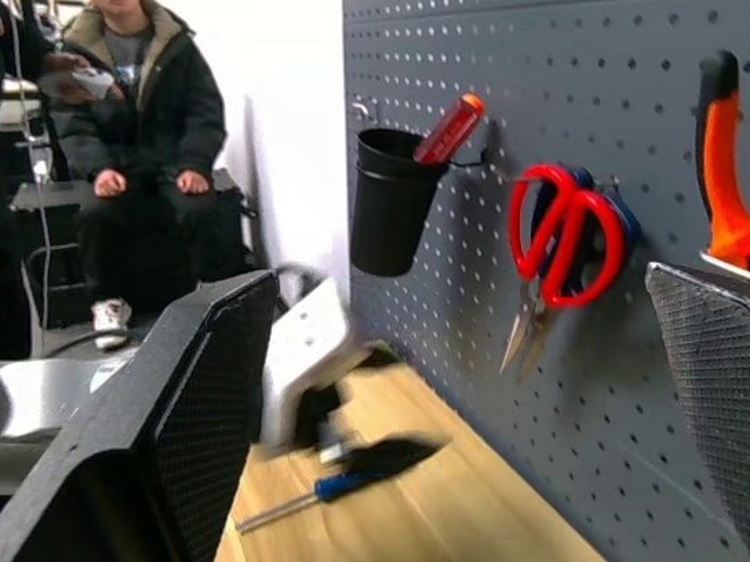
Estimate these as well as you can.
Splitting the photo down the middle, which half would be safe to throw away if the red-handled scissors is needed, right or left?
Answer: Left.
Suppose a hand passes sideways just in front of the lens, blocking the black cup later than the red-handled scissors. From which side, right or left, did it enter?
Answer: Right.
